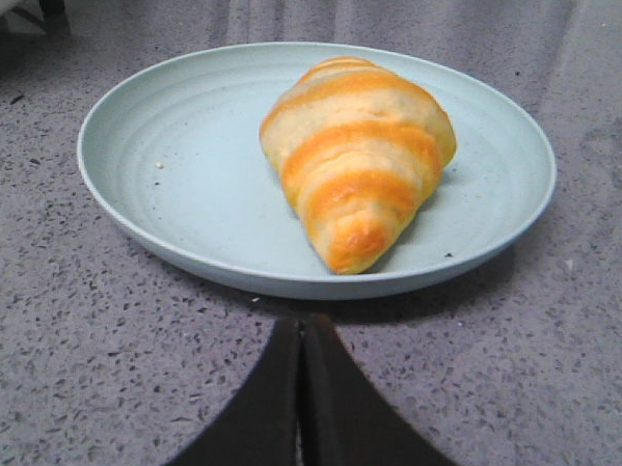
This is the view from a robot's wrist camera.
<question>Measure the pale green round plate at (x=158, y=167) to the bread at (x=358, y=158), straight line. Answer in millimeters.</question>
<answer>~100 mm</answer>
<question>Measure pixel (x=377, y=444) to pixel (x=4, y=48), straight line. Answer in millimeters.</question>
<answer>~389 mm</answer>
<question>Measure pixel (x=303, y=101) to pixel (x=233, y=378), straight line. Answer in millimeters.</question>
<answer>~113 mm</answer>
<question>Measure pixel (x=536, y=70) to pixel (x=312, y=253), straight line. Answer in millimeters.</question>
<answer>~252 mm</answer>
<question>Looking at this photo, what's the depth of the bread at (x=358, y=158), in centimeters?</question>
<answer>About 18.8 cm from the camera.</answer>
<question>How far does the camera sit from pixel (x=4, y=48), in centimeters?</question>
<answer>Roughly 34.9 cm from the viewpoint.</answer>
